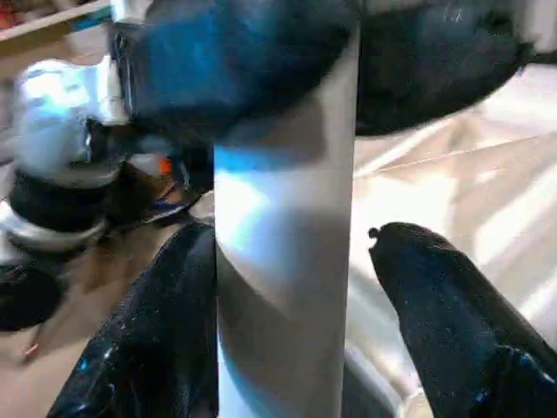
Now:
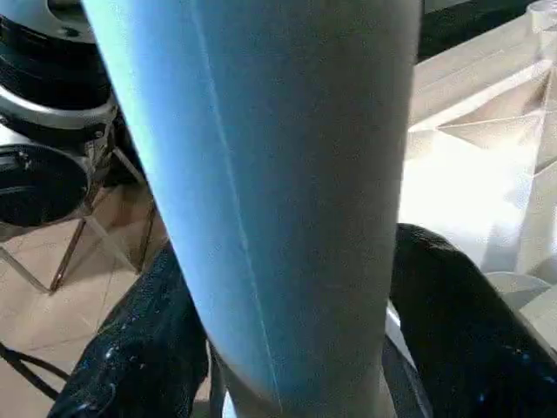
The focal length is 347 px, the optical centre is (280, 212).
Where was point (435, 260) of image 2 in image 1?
on the gripper
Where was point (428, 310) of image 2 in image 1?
on the gripper
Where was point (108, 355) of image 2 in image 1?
on the gripper
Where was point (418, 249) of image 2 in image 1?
on the gripper
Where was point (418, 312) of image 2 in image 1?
on the gripper
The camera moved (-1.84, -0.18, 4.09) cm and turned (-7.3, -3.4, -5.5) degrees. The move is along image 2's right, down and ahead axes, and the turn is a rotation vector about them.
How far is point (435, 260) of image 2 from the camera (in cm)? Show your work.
In image 1: it moves with the camera, so can't triangulate
Depth ~ 7.7 cm
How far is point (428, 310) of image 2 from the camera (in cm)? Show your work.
In image 1: it moves with the camera, so can't triangulate
Depth ~ 7.5 cm
